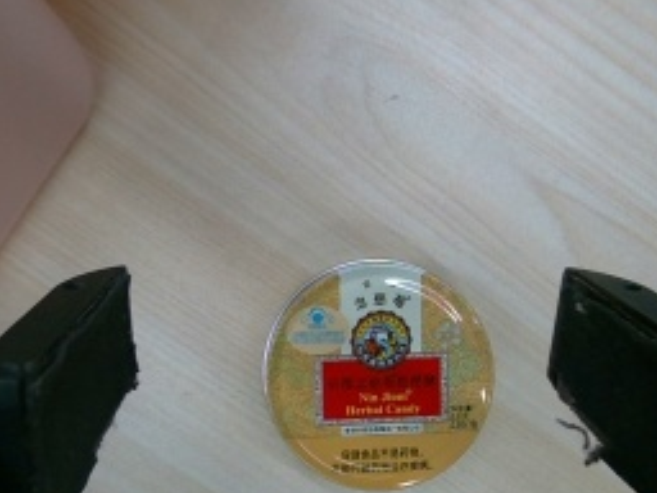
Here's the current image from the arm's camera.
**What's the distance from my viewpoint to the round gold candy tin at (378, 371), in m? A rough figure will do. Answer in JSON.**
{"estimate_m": 0.17}

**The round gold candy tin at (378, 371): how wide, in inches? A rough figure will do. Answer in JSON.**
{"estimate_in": 3}

